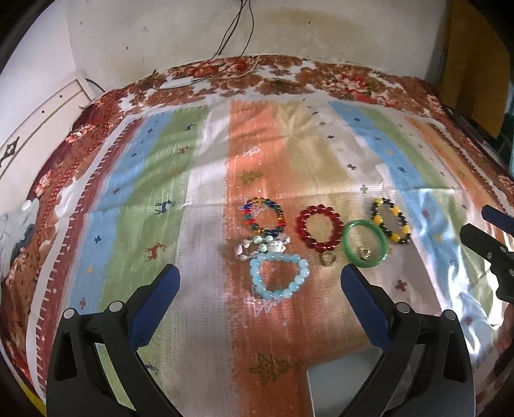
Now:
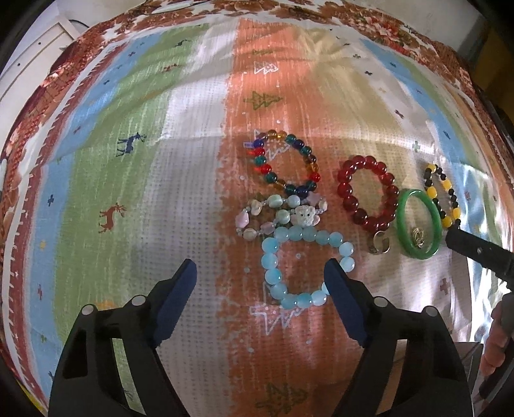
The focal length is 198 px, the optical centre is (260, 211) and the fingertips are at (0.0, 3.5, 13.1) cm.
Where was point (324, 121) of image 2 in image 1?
[290, 186]
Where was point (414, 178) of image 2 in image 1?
[360, 212]
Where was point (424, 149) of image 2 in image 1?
[372, 189]
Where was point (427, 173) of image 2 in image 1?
[374, 206]
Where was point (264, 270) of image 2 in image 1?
[251, 277]
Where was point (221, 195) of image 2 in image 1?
[226, 237]
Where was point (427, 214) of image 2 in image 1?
[374, 235]
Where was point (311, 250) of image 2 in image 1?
[281, 265]
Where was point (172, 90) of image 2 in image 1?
[189, 170]
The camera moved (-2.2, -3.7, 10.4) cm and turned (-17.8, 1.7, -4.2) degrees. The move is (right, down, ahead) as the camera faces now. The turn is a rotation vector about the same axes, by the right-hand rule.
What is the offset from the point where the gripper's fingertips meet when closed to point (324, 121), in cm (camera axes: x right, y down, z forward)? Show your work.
In image 1: (290, 186)
Lens distortion: too large to triangulate
Estimated depth ≈ 18.6 cm
Right of the camera ≈ 6.8 cm
Down from the camera ≈ -9.6 cm
From the fingertips = (right, down, depth) - fingertips = (6.8, -9.6, 18.6) - (0.0, 3.5, 13.1) = (6.8, -13.1, 5.5) cm
Between the fingers? no
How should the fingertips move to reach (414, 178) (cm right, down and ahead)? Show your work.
In image 1: (360, 212)
Lens distortion: too large to triangulate
Estimated depth ≈ 17.1 cm
Right of the camera ≈ 17.4 cm
Down from the camera ≈ -3.8 cm
From the fingertips = (right, down, depth) - fingertips = (17.4, -3.8, 17.1) - (0.0, 3.5, 13.1) = (17.4, -7.3, 4.0) cm
Between the fingers? no
